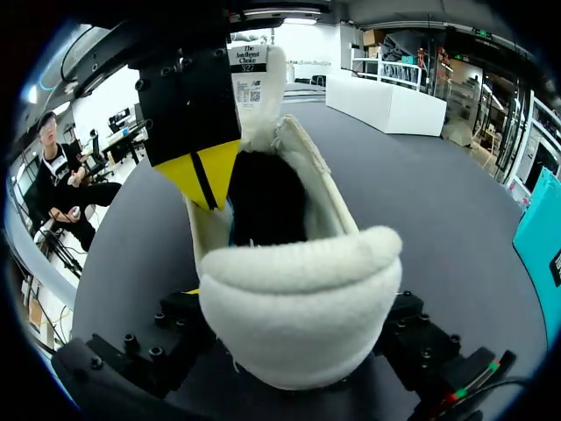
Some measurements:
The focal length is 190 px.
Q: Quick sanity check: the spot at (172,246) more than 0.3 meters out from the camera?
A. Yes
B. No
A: B. No
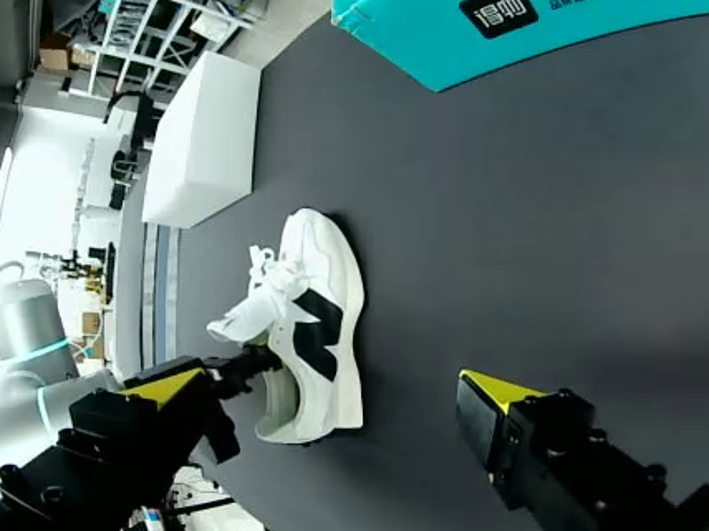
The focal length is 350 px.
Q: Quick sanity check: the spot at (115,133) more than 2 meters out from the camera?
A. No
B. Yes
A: B. Yes
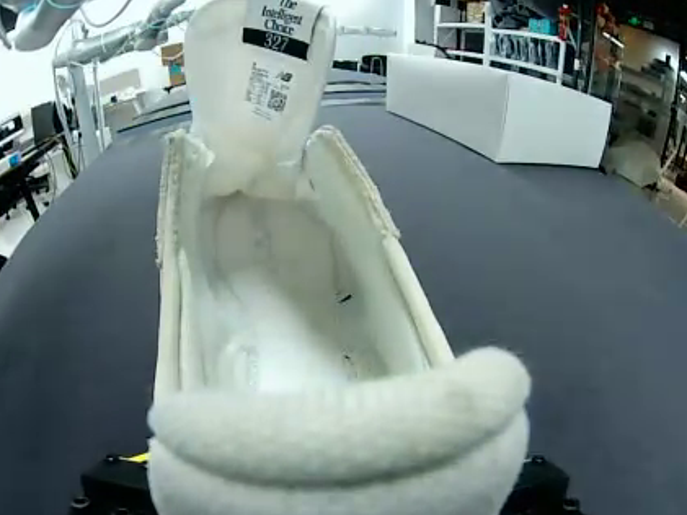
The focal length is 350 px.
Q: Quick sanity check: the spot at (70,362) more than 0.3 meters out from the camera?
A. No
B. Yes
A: A. No
